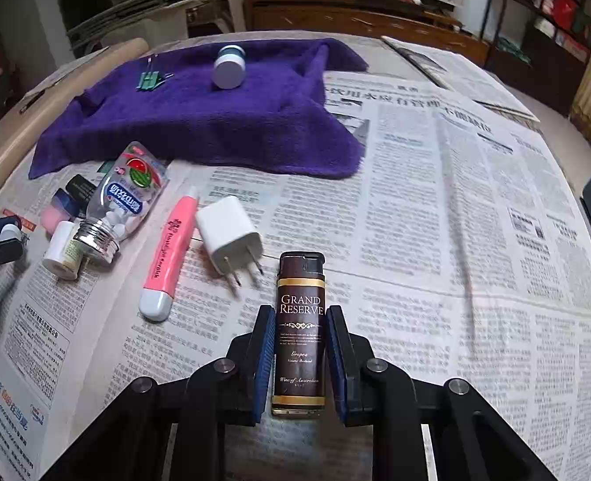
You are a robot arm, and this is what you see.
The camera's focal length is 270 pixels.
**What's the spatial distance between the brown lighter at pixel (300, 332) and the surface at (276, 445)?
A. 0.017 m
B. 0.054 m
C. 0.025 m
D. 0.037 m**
B.

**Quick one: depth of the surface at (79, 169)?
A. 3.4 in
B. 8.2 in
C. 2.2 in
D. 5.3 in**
B.

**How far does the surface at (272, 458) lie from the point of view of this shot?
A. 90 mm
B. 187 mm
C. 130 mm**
A.

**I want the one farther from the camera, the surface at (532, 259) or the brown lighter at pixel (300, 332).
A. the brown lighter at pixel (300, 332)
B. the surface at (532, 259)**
B.

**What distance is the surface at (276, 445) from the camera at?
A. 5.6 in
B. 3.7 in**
B.

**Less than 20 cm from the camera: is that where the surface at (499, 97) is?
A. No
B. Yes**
A.

